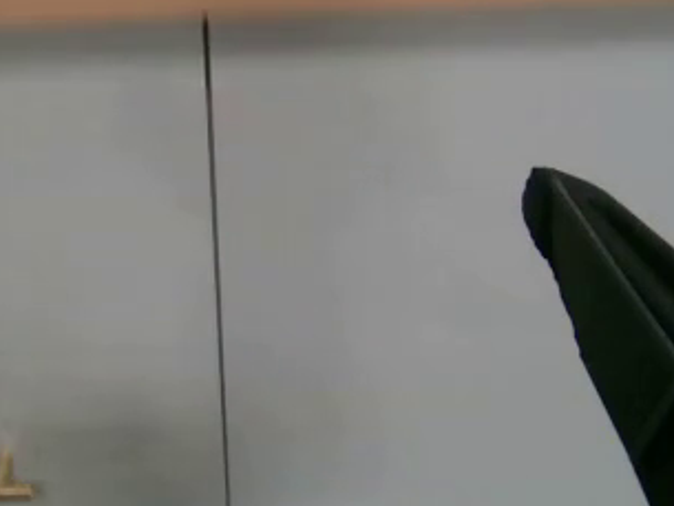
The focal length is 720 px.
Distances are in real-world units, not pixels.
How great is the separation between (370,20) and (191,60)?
0.082 m

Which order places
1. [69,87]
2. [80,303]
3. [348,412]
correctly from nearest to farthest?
[69,87] → [80,303] → [348,412]

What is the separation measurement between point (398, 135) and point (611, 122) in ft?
0.370

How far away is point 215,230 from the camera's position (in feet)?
1.346

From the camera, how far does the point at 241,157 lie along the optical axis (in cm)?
37.4

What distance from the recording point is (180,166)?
369 millimetres

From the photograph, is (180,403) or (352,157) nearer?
(352,157)

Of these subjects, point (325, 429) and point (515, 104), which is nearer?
point (515, 104)

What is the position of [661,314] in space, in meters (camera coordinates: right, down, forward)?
(0.041, 0.008, 0.104)

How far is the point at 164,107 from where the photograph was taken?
338mm

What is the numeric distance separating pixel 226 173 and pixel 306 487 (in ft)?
1.308

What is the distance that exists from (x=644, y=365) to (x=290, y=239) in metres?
0.332

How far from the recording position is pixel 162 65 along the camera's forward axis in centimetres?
31.9

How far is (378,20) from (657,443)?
10.07 inches

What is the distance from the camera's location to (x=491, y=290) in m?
0.504

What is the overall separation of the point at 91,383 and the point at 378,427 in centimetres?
24.4

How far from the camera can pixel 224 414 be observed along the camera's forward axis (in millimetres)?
564

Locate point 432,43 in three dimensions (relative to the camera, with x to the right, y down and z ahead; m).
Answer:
(0.042, -0.097, 0.338)

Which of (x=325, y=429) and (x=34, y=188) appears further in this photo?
(x=325, y=429)

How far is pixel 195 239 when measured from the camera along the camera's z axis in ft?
1.355

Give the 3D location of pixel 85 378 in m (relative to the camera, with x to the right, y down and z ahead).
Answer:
(-0.180, 0.090, 0.497)

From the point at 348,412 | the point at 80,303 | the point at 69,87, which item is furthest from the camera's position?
the point at 348,412

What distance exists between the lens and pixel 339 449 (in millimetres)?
641
